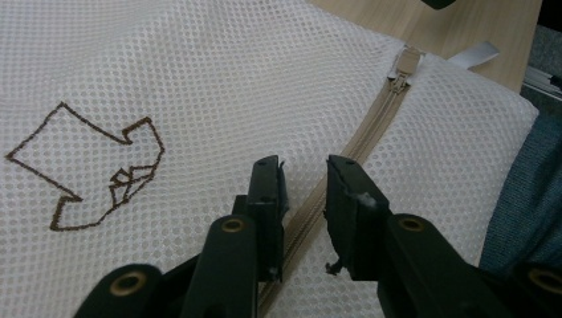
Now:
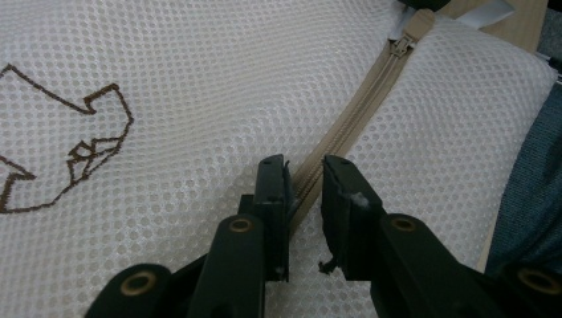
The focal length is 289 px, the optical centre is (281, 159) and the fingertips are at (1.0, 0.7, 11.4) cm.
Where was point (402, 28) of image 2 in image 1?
[396, 66]
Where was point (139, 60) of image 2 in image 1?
[169, 96]
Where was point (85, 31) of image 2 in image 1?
[124, 72]
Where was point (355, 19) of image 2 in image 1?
[358, 60]
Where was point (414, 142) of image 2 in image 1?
[412, 169]
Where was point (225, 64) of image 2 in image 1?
[244, 99]
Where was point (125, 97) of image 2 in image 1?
[157, 129]
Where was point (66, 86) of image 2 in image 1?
[108, 120]
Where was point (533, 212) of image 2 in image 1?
[524, 233]
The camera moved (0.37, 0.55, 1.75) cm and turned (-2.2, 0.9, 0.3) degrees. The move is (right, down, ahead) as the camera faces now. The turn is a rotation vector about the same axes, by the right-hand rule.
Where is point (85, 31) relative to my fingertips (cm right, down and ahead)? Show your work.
In image 1: (124, 72)
Lens distortion: small
With the camera's turn undone = (124, 72) rotated by (2.2, -0.9, -0.3) degrees = (116, 60)
Parallax in x = 116 - 85 = 31 px
Pixels from centre = 116 - 281 = -165 px
Depth = (focal length × move right - pixels from centre × move ahead) / parallax = (289 × 0.37 - (-165) × 1.75) / 31 = (106.93 - (-288.75)) / 31 = 395.68 / 31 = 12.8 cm
Right of the camera ≈ -8.8 cm
Down from the camera ≈ -5.8 cm
From the fingertips = (right, down, depth) - fingertips = (-8.8, -5.8, 12.8) - (1.0, 0.7, 11.4) = (-9.8, -6.5, 1.4) cm
Between the fingers? no
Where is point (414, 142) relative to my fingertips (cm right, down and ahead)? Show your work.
In image 1: (412, 169)
Lens distortion: small
With the camera's turn undone = (412, 169) rotated by (2.2, -0.9, -0.3) degrees = (407, 157)
Parallax in y = 157 - 142 = 15 px
Pixels from centre = 157 - 159 = -2 px
Depth = (focal length × move down - pixels from centre × move ahead) / parallax = (289 × 0.55 - (-2) × 1.75) / 15 = (158.95 - (-3.5)) / 15 = 162.45 / 15 = 10.8 cm
Right of the camera = (x - centre x) × depth / focal length = (414 - 281) × 10.8 / 289 = 5.0 cm
Down from the camera = (y - centre y) × depth / focal length = (142 - 159) × 10.8 / 289 = -0.6 cm
From the fingertips = (right, down, depth) - fingertips = (5.0, -0.6, 10.8) - (1.0, 0.7, 11.4) = (4.0, -1.3, -0.6) cm
Between the fingers? maybe
